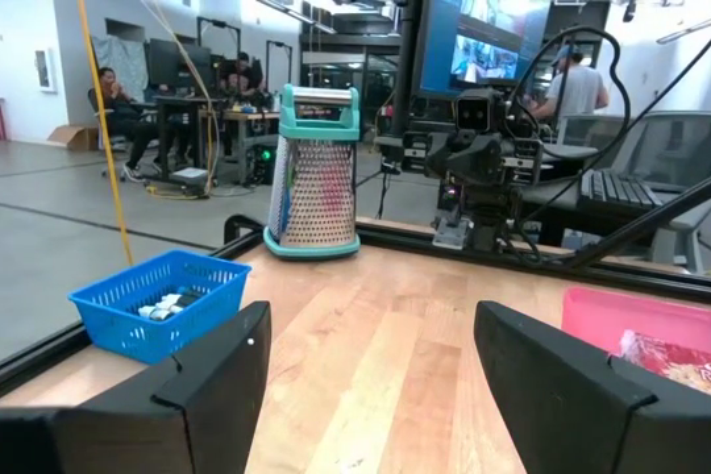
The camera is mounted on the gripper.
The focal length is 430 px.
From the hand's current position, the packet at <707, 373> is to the right.
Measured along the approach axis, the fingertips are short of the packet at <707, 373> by 8.3 inches.
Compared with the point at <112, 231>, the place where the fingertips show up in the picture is lower.
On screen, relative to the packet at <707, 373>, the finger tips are higher.
